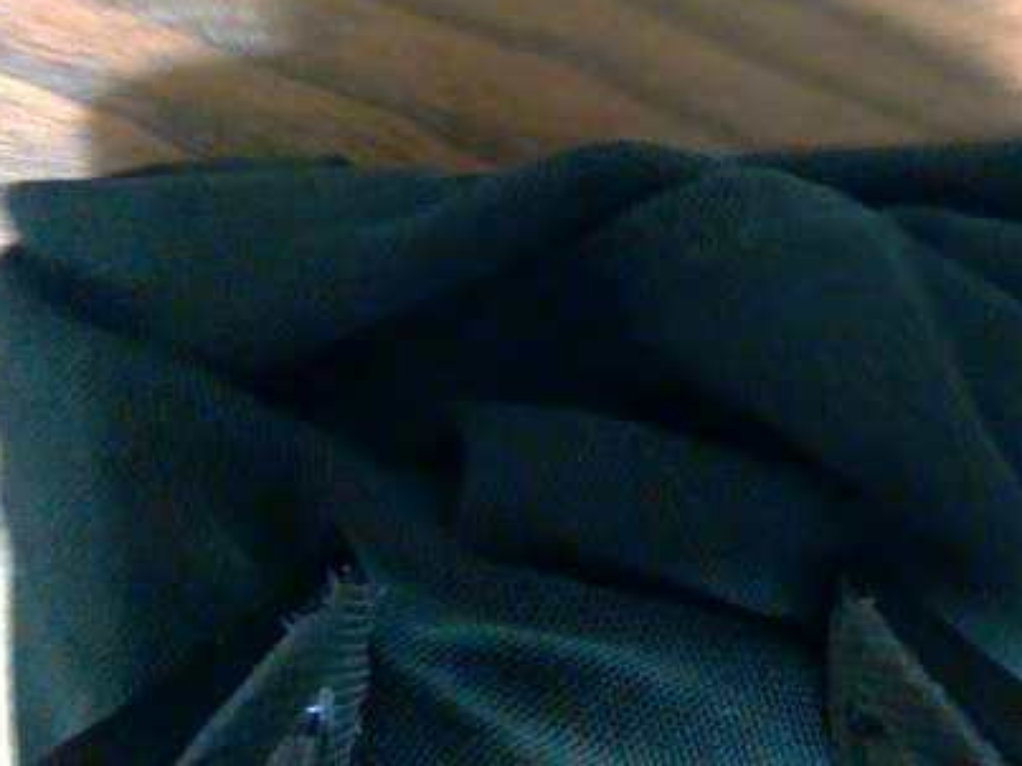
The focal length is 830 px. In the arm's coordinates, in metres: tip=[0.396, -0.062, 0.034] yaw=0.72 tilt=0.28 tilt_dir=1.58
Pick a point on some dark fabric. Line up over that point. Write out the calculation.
Dark fabric: at (632, 384)
Going straight down, the gripper lands at: (577, 601)
Gap right in the picture ~ 0.011 m
Gap up in the picture ~ 0.018 m
Picture right, in the arm's axes = (cos(yaw), sin(yaw)) = (cos(0.72), sin(0.72)) = (0.752, 0.659)
Picture up, in the arm's axes = (-sin(yaw), cos(yaw)) = (-0.659, 0.752)
Move = gap right * picture right + gap up * picture up = 0.011 * (0.752, 0.659) + 0.018 * (-0.659, 0.752) = (-0.004, 0.021) m
Target = tip + move = (0.396, -0.062) + (-0.004, 0.021) = (0.392, -0.041) m
Length of the move = sqrt((-0.004)**2 + 0.021**2) = 0.021 m
Already lined up (within 0.02 m)? 0.021 >= 0.02, so no
